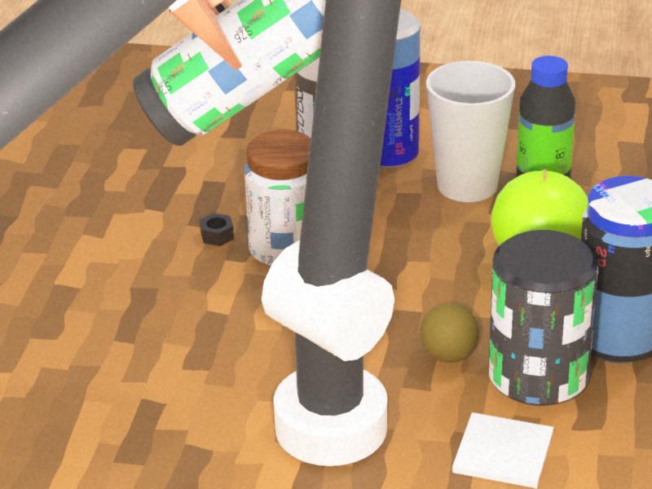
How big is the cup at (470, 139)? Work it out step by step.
Actual span: about 11.8 cm
Edge pixels: (470, 61), (470, 201)
Span in pixels = 201 - 61 = 140 px
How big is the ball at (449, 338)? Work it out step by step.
Actual span: about 4.3 cm
Edge pixels: (449, 303), (449, 362)
Span in pixels = 362 - 303 = 59 px
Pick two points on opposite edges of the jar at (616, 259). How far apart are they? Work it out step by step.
Actual span: about 13.9 cm
Edge pixels: (616, 177), (616, 362)
Span in pixels = 362 - 177 = 185 px
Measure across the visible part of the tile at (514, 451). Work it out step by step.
Actual span: about 6.0 cm
Edge pixels: (461, 442), (545, 457)
Span in pixels = sqrt((545 - 461)^2 + (457 - 442)^2) = 85 px
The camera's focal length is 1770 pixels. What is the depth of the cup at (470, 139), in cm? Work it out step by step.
Distance from the camera = focal length * actual span / span in pixels = 1770 * 11.8 / 140 = 149.2 cm
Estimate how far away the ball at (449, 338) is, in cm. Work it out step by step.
Distance from the camera = focal length * actual span / span in pixels = 1770 * 4.3 / 59 = 129.0 cm
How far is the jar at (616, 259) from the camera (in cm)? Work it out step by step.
Distance from the camera = focal length * actual span / span in pixels = 1770 * 13.9 / 185 = 133.0 cm
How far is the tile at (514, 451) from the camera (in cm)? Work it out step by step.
Distance from the camera = focal length * actual span / span in pixels = 1770 * 6.0 / 85 = 124.9 cm
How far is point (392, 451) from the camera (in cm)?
124.9
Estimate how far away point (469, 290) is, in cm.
140.2
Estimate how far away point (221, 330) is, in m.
1.367
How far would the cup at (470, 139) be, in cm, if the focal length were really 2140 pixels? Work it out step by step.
Distance from the camera = focal length * actual span / span in pixels = 2140 * 11.8 / 140 = 180.4 cm
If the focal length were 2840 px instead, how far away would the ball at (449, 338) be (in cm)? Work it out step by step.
Distance from the camera = focal length * actual span / span in pixels = 2840 * 4.3 / 59 = 207.0 cm
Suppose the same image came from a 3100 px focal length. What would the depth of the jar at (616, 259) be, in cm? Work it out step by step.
Distance from the camera = focal length * actual span / span in pixels = 3100 * 13.9 / 185 = 232.9 cm
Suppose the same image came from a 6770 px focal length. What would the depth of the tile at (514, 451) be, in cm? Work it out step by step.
Distance from the camera = focal length * actual span / span in pixels = 6770 * 6.0 / 85 = 477.9 cm
